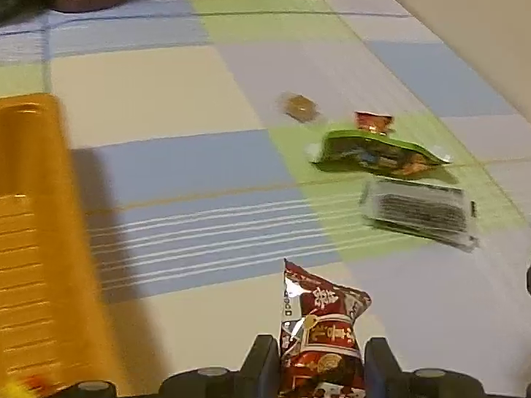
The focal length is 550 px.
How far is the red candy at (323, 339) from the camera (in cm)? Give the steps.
Physical size ≈ 2.1 cm
Endpoints: (280, 337), (355, 341)
Apparent size = √((355 - 280)² + (341 - 337)²) = 75 px
Depth = focal length · physical size / apparent size = 550 · 2.1 / 75 = 15.4 cm
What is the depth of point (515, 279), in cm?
38.6
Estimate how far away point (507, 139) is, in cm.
52.3
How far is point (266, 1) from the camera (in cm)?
62.9
